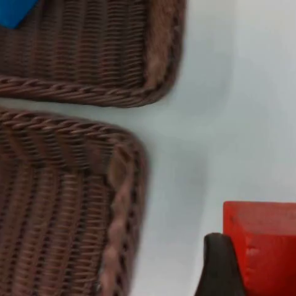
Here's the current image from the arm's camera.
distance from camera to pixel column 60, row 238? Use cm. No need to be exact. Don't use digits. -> thirty-three centimetres
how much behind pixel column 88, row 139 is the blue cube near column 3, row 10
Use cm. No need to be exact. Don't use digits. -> seven centimetres
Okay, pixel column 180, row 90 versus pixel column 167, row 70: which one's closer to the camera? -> pixel column 167, row 70
